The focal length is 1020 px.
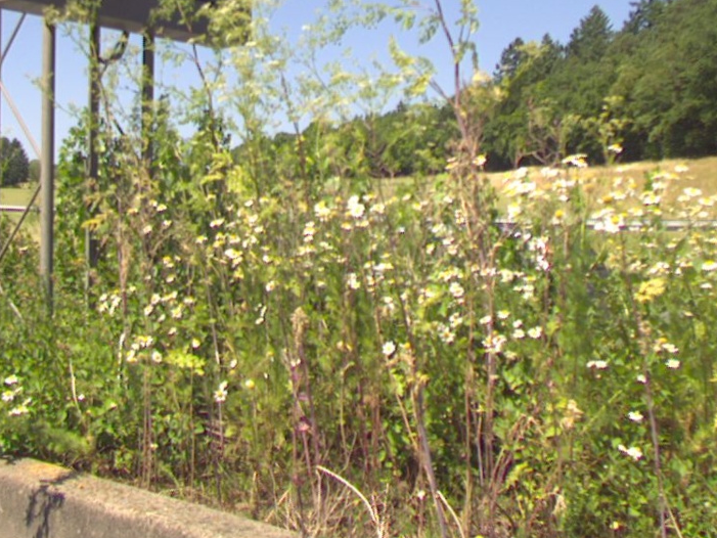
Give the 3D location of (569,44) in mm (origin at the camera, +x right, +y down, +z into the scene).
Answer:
(531, -562, 2666)

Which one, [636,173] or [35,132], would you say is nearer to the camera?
[636,173]

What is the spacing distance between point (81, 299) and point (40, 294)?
18cm

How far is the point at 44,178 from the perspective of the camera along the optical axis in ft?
12.0

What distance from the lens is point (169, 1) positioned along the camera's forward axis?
138 inches

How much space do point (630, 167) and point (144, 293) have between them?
253cm

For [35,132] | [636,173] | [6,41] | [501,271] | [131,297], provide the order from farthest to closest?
[131,297] > [6,41] > [35,132] > [501,271] > [636,173]

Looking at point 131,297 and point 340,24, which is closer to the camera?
point 340,24

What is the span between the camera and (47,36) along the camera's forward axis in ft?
11.7

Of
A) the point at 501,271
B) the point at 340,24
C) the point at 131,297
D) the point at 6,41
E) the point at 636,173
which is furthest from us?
the point at 131,297

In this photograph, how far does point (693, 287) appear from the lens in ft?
7.99

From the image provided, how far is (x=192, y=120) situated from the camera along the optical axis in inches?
132

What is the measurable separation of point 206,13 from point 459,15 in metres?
0.90

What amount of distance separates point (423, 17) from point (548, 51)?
1.29 ft

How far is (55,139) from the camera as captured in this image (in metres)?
4.29

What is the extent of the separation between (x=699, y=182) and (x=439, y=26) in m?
1.05

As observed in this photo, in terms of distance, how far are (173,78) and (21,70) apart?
2.10 ft

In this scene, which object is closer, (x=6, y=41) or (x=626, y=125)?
(x=626, y=125)

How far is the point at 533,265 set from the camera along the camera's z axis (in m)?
2.50

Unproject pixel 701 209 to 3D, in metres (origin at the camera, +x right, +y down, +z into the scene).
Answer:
(0.69, -0.12, 2.20)

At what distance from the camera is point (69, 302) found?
4412 millimetres

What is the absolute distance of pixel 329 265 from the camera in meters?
3.07

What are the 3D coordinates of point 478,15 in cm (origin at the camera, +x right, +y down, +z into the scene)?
(34, -71, 294)
